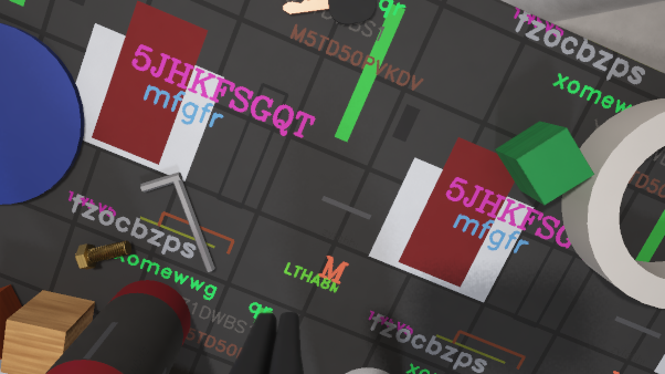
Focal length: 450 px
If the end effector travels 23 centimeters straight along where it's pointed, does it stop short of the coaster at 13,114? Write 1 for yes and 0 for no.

0

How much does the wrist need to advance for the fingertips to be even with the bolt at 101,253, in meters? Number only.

0.129

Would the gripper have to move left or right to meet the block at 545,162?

right

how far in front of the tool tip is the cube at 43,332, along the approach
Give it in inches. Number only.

4.3

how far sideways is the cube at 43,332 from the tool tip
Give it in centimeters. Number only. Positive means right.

-13.0

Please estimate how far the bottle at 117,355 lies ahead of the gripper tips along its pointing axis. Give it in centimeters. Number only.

7.4

